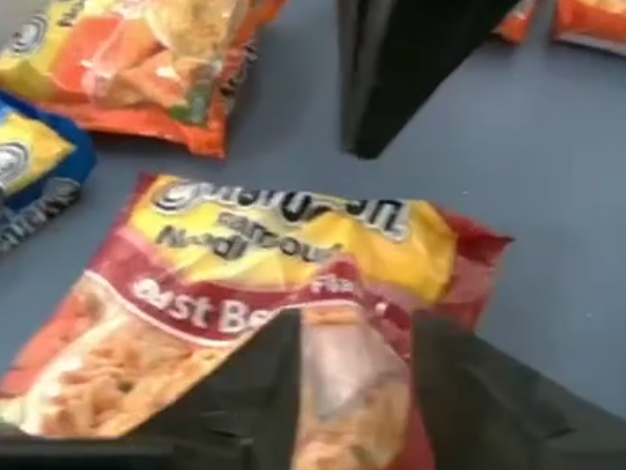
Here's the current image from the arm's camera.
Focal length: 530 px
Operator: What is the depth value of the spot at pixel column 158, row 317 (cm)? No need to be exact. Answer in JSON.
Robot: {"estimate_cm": 15}
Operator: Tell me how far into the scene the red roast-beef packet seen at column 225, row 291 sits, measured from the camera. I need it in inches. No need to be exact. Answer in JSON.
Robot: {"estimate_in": 6}
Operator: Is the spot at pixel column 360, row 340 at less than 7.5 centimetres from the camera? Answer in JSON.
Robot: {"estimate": false}
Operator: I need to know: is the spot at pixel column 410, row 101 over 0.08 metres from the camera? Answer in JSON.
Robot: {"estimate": true}
